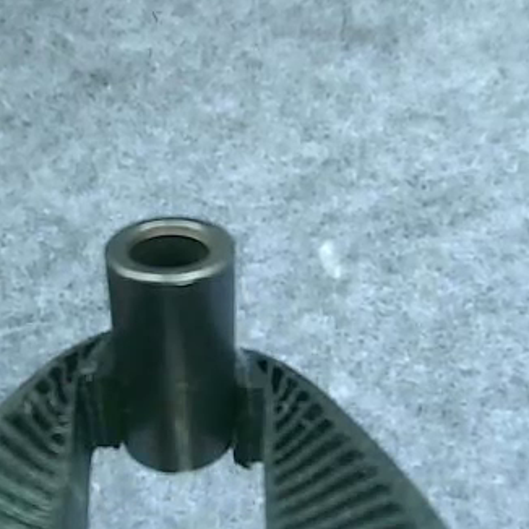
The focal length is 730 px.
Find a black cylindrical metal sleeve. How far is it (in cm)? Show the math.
Position in the image: (177, 425)
Endpoints: (168, 220), (178, 469)
Apparent span = √((178 - 168)² + (469 - 220)²) = 249 px
Physical span ≈ 3.9 cm
Distance = focal length × physical span / apparent span = 730 × 3.9 / 249 = 11.4 cm
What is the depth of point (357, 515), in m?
0.086
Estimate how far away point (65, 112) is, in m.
0.197
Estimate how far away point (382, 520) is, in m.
0.085
